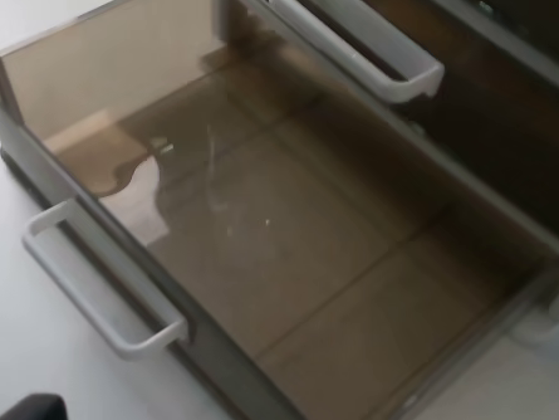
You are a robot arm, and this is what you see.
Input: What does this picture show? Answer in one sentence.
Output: It shows an open, empty-looking drawer with see-through brownish walls and a pale handle, with another similar handle above it, on a whitish surface.
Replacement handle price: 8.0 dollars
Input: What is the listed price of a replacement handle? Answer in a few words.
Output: 8.0 dollars
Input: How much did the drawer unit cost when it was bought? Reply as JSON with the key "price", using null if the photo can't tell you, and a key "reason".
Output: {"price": null, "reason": "The photo doesn't show what the drawer unit cost."}
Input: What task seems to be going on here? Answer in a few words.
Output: Possibly opening or closing a drawer.
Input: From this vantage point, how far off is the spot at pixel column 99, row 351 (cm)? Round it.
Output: 43 centimetres
